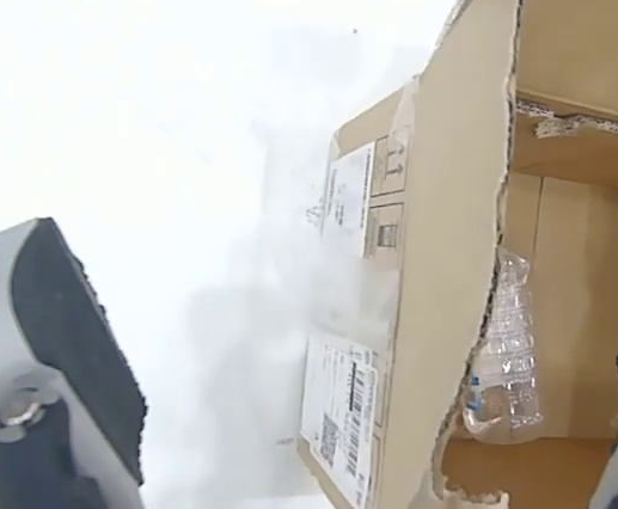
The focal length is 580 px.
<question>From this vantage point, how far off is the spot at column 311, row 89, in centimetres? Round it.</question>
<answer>42</answer>
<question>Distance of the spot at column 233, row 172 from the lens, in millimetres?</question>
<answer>407</answer>
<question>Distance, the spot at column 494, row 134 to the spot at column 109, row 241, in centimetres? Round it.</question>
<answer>30</answer>
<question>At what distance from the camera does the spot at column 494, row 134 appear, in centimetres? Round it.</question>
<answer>15</answer>
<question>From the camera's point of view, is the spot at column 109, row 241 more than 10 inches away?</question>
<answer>Yes</answer>
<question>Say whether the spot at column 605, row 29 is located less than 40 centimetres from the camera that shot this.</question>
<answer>Yes</answer>
